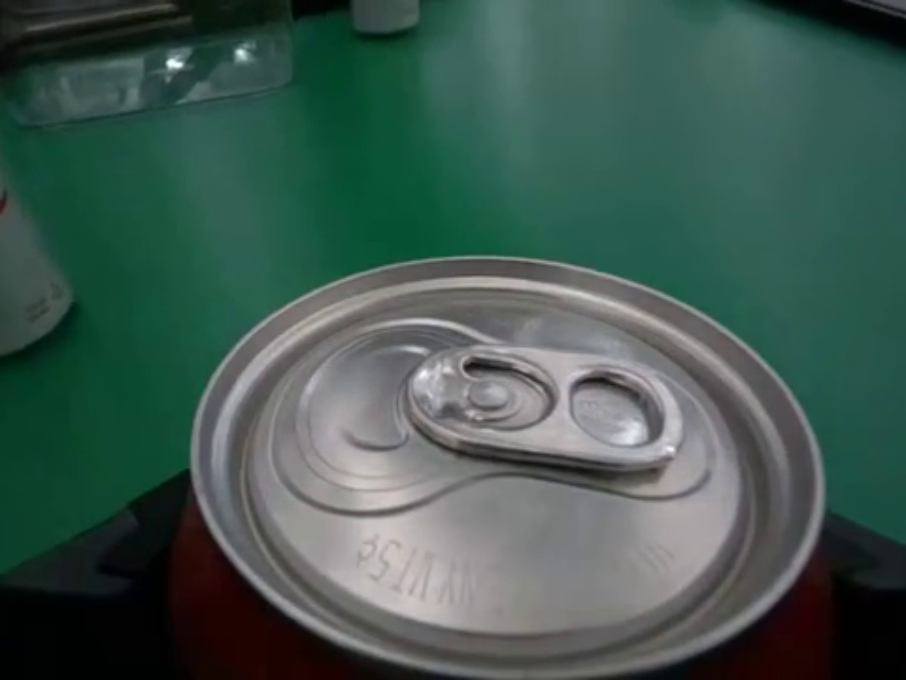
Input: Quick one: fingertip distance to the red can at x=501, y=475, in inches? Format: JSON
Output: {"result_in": 1.8}
